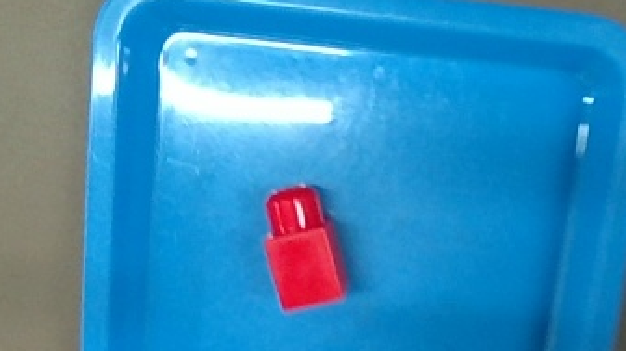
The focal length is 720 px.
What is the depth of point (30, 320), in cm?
39.5
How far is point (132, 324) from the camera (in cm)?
38.3
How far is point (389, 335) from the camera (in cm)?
38.8
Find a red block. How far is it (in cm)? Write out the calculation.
Pixel: (303, 247)
Endpoints: (288, 188), (314, 304)
Apparent size = √((314 − 288)² + (304 − 188)²) = 119 px
Actual size ≈ 5.9 cm
Depth = focal length × actual size / apparent size = 720 × 5.9 / 119 = 35.7 cm
